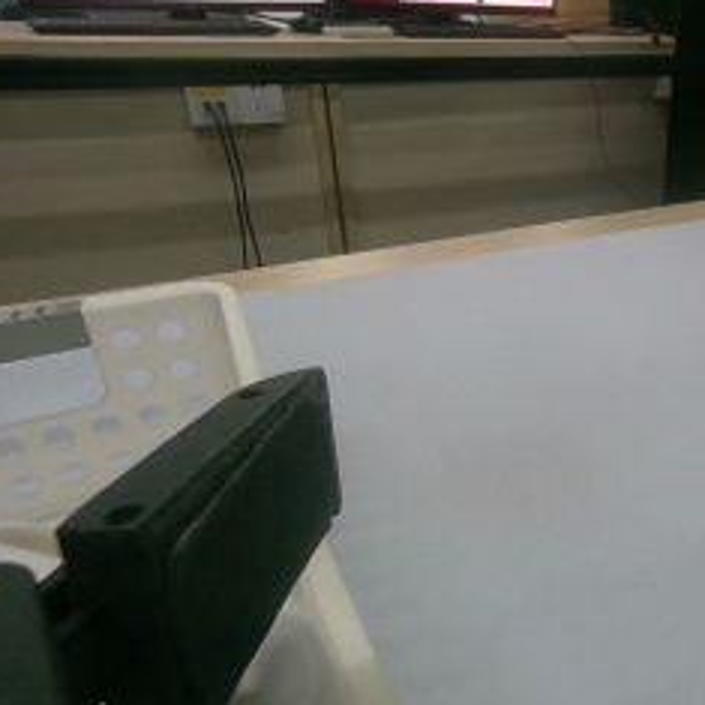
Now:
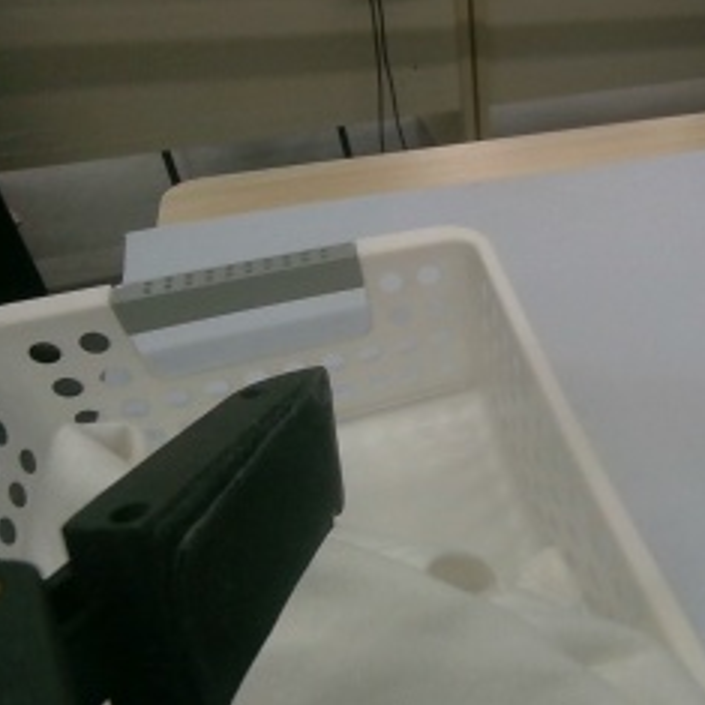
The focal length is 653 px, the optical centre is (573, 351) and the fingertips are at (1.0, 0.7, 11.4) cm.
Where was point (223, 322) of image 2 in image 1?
out of view
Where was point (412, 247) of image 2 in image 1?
[147, 301]
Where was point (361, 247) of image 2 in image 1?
[86, 302]
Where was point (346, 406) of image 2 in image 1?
[74, 494]
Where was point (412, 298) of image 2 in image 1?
[153, 357]
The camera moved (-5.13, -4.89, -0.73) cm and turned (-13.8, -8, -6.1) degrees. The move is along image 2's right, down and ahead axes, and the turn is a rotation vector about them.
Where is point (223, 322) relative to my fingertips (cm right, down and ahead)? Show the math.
In image 1: out of view, so can't triangulate
Estimated depth ~ 23.2 cm
Right of the camera = (x - centre x) * depth / focal length = (223 - 573) * 23.2 / 653 = -12.4 cm
Down from the camera = (y - centre y) * depth / focal length = (322 - 351) * 23.2 / 653 = -1.0 cm
From the fingertips = (right, down, depth) - fingertips = (-12.4, -1.0, 23.2) - (1.0, 0.7, 11.4) = (-13.4, -1.7, 11.8) cm
Would closing now pinch that exact spot? no
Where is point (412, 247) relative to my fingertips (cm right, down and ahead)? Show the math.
In image 1: (147, 301)
Lens distortion: small
Corrected for the turn = (147, 301) rotated by (13.8, 8, 6.1) degrees = (264, 107)
Parallax in x = 264 - 412 = -148 px
Pixels from centre = 264 - 573 = -309 px
Depth = (focal length * move right - pixels from centre * move ahead) / parallax = (653 * (-5.13) - (-309) * (-0.73)) / (-148) = (-3349.89 - 225.57) / (-148) = -3575.46 / (-148) = 24.2 cm
Right of the camera = (x - centre x) * depth / focal length = (412 - 573) * 24.2 / 653 = -6.0 cm
Down from the camera = (y - centre y) * depth / focal length = (247 - 351) * 24.2 / 653 = -3.9 cm
From the fingertips = (right, down, depth) - fingertips = (-6.0, -3.9, 24.2) - (1.0, 0.7, 11.4) = (-7.0, -4.6, 12.8) cm
Would closing now pinch that exact spot? no
